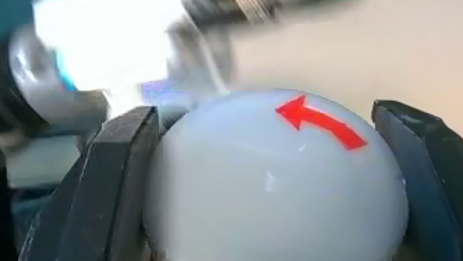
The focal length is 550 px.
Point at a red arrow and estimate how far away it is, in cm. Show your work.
Pixel: (300, 115)
Edges: (288, 103), (353, 148)
Span in the image = √((353 - 288)² + (148 - 103)²) = 79 px
Actual span ≈ 1.6 cm
Depth = focal length × actual span / span in the image = 550 × 1.6 / 79 = 11.1 cm
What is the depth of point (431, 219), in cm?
9.2
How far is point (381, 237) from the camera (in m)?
0.096
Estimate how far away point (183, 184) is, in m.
0.100
